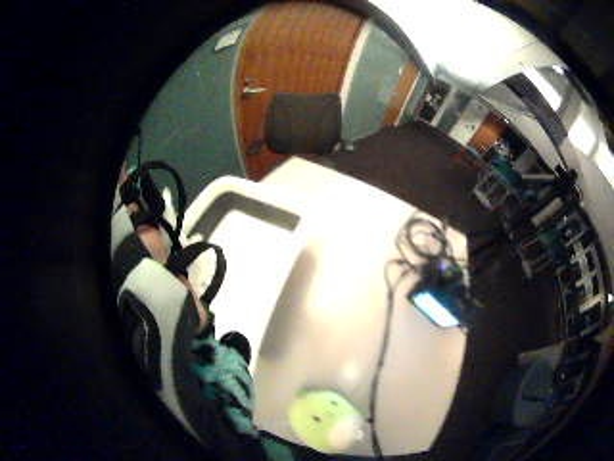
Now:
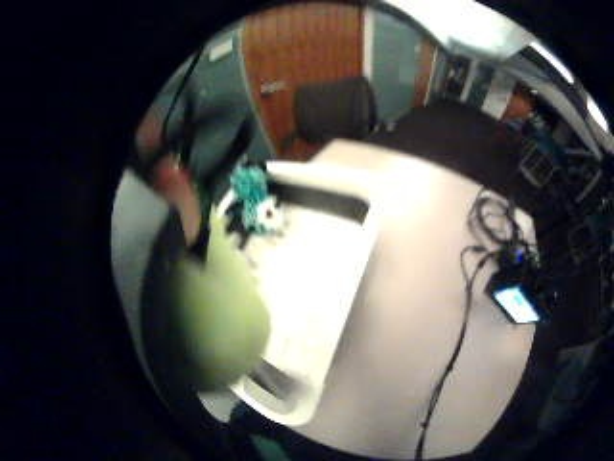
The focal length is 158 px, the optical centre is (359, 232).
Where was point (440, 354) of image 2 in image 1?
[364, 345]
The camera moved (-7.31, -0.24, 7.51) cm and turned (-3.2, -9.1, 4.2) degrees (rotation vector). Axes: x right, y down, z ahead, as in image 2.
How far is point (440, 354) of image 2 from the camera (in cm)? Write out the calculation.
Same point in image 1: (364, 345)
Lens distortion: too large to triangulate
Depth ≈ 19.5 cm
